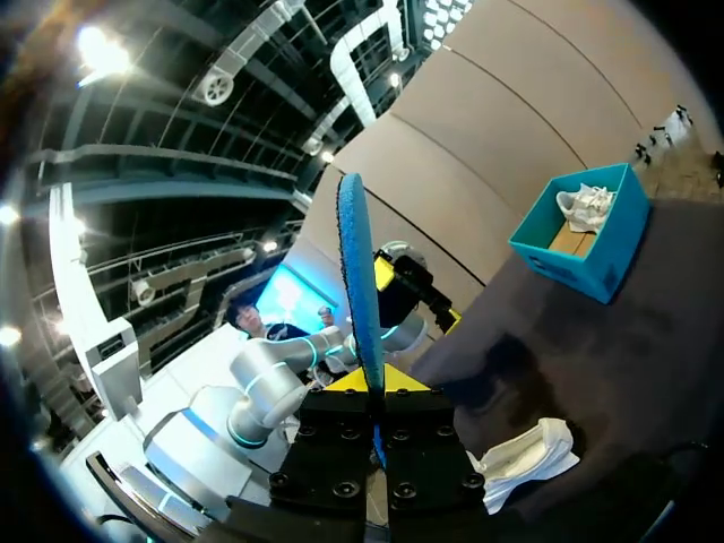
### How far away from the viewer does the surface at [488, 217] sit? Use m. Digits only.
1.69

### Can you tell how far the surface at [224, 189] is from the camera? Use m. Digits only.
3.81

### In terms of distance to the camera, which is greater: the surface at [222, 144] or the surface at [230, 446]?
surface at [222, 144]

